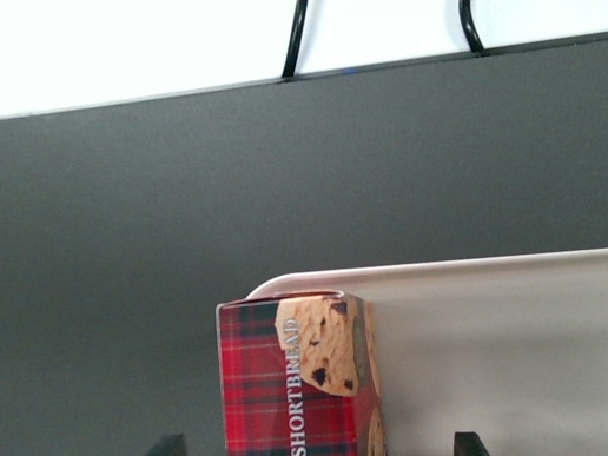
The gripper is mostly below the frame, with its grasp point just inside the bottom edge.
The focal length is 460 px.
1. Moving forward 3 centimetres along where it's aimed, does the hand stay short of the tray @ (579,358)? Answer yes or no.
yes
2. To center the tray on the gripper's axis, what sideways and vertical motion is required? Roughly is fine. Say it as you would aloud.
right by twelve centimetres, up by one centimetre
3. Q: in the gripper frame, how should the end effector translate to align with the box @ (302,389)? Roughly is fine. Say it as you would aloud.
left by zero centimetres, up by two centimetres
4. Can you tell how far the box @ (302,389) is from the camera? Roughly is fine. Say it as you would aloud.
fourteen centimetres
